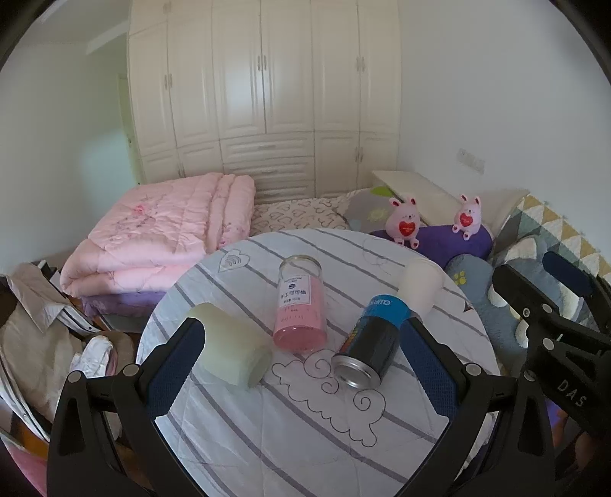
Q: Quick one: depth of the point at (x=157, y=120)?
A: 152.3 centimetres
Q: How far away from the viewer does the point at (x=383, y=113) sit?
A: 170.3 centimetres
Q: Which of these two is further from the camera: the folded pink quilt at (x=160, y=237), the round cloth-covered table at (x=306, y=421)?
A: the folded pink quilt
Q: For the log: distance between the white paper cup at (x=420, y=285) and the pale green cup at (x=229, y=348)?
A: 26.4 centimetres
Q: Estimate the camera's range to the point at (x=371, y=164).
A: 197.7 centimetres
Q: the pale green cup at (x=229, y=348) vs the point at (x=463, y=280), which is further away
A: the point at (x=463, y=280)
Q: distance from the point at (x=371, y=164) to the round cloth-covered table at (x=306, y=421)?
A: 211.9 centimetres
